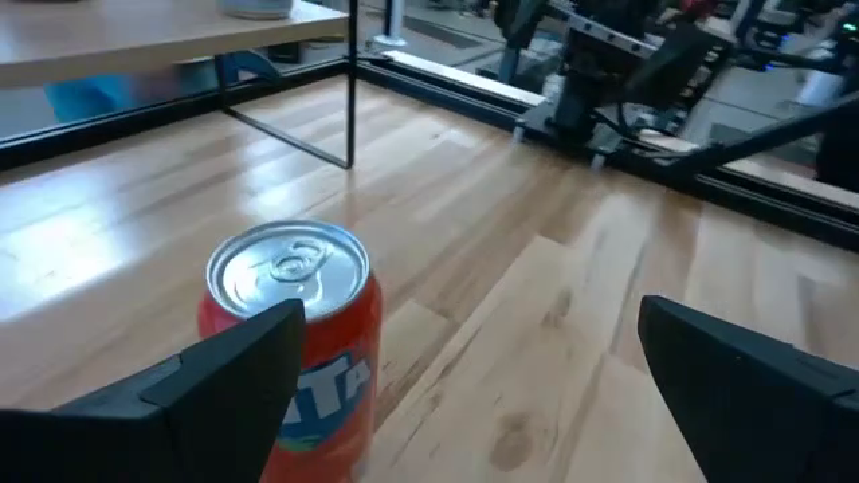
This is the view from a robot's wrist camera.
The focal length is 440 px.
gripper advance to level with the silver lid at (293, 259) - 47mm
the silver lid at (293, 259) lateral position vs fingertips - left 60mm
